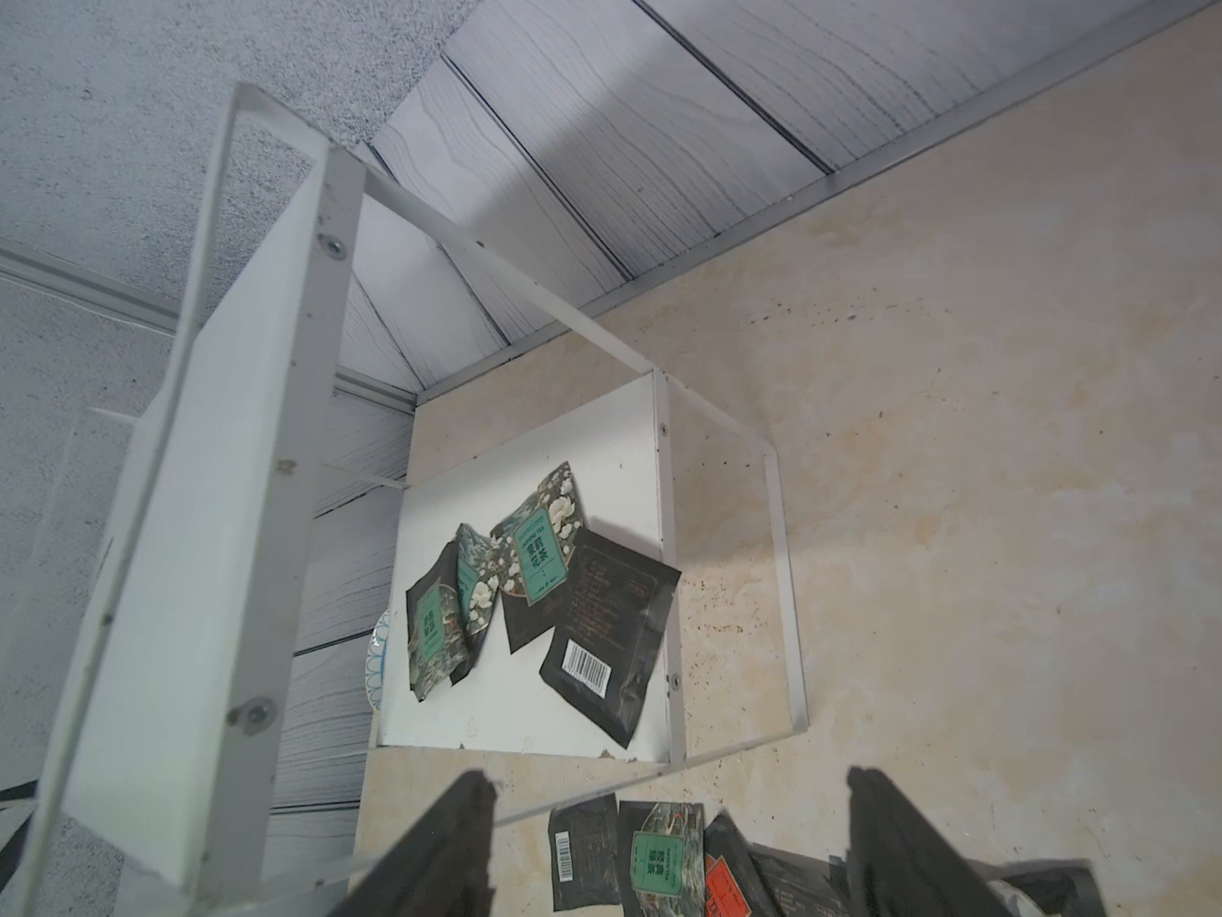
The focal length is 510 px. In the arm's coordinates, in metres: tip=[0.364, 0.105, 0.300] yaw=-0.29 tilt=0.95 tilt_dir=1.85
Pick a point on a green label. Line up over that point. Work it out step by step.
Green label: pixel (543, 568)
Where the gripper would land: (957, 696)
Error right in the picture ≈ -0.195 m
Error up in the picture ≈ 0.068 m
Picture right, in the arm's axes = (cos(yaw), sin(yaw)) = (cos(-0.29), sin(-0.29)) = (0.958, -0.286)
Picture up, in the arm's axes = (-sin(yaw), cos(yaw)) = (0.286, 0.958)
Move = error right × picture right + error up × picture up = -0.195 × (0.958, -0.286) + 0.068 × (0.286, 0.958) = (-0.167, 0.121) m
New position = tip + move = (0.364, 0.105) + (-0.167, 0.121) = (0.197, 0.226) m
Length of the move = √((-0.167)² + 0.121²) = 0.206 m
Lined up to begin with (within 0.02 m)? 0.206 ≥ 0.02, so no
